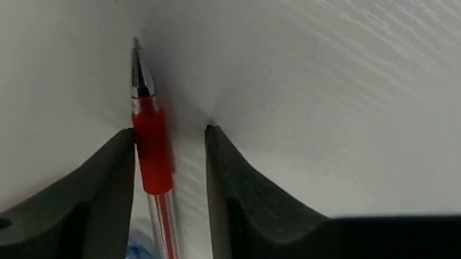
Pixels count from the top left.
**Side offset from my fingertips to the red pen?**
left: 0.6 cm

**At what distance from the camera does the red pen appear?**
14.6 cm

